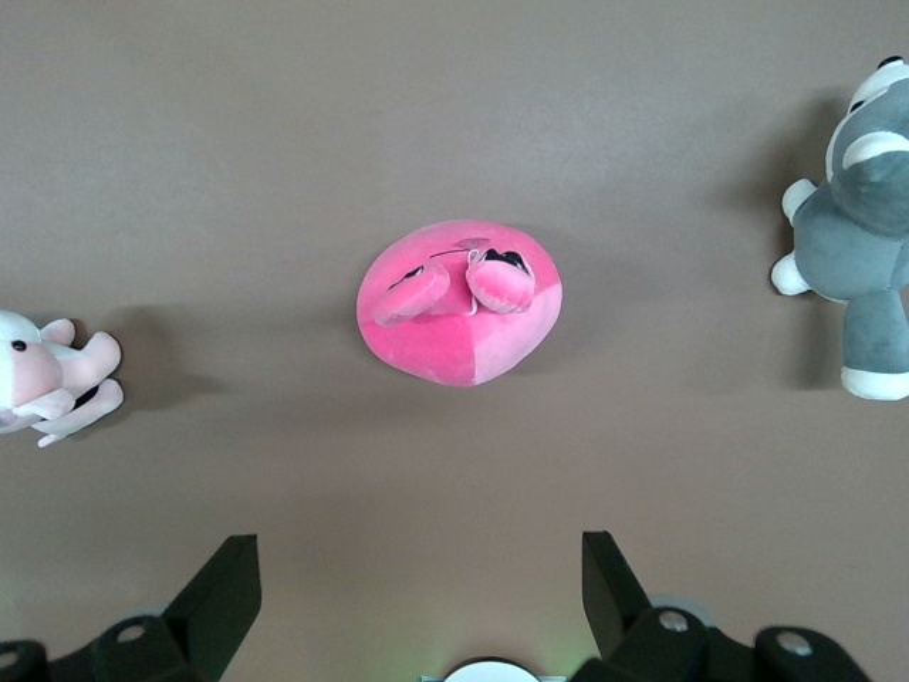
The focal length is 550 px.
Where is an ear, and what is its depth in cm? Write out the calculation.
Pixel: (423, 284)
Opposite edges: (377, 320), (446, 270)
Apparent size = sqrt((446 - 377)^2 + (320 - 270)^2) = 85 px
Actual size ≈ 6.1 cm
Distance = focal length * actual size / apparent size = 550 * 6.1 / 85 = 39.5 cm
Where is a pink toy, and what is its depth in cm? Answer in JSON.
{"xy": [459, 299], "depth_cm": 42.4}
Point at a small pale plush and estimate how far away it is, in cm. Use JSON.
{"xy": [46, 375], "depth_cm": 50.8}
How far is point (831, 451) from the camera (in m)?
0.592
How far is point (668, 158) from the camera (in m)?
0.537
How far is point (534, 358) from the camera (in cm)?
59.0
